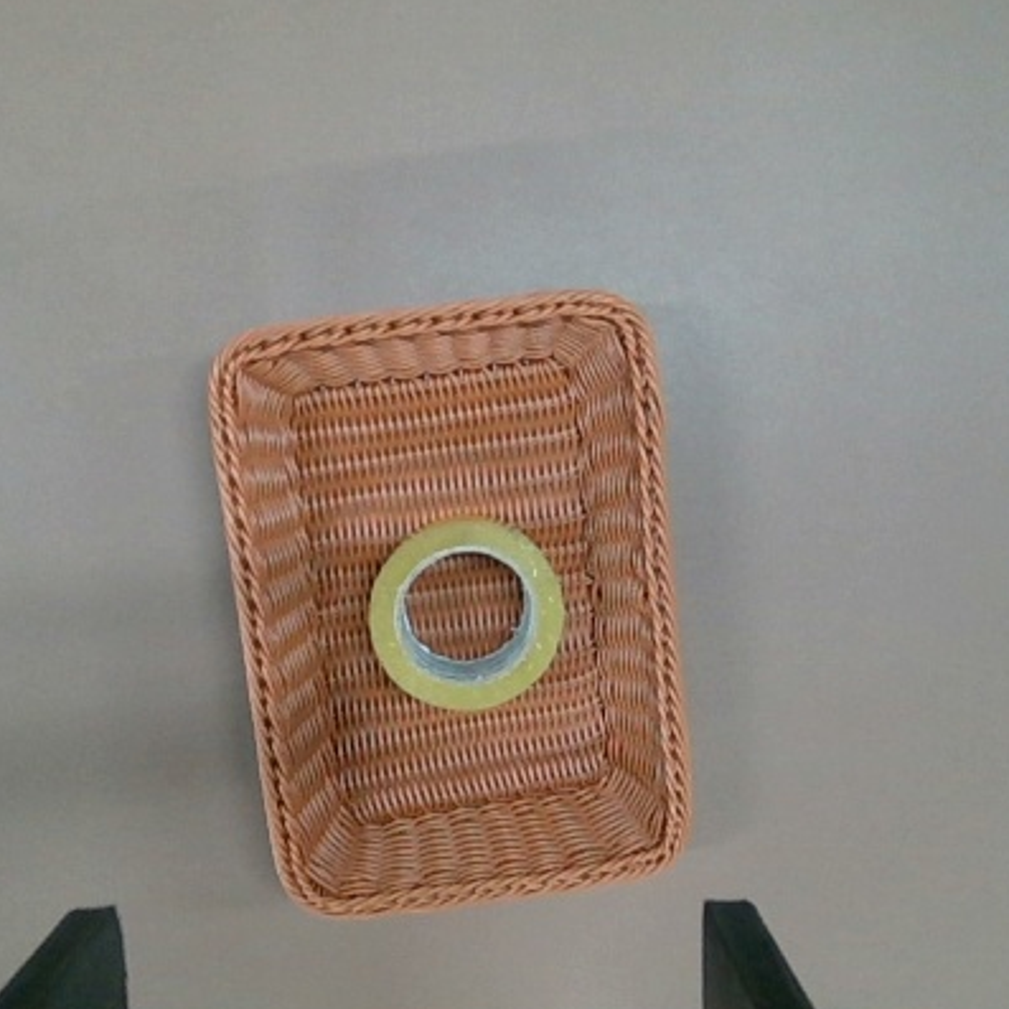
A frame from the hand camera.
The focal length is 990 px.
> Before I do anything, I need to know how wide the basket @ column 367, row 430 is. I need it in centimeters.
24.5 centimeters
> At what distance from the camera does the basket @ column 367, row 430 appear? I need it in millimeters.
594 millimeters
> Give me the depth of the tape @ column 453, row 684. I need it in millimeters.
585 millimeters
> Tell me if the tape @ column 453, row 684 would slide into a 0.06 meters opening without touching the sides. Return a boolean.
False
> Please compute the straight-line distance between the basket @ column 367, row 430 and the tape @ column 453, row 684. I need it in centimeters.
16.1 centimeters
